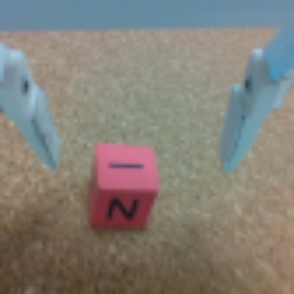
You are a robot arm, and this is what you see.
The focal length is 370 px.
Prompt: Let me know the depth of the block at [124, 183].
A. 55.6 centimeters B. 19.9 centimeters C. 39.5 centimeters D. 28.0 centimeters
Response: B.

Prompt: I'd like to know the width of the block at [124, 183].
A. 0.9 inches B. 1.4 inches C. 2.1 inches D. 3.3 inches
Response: B.

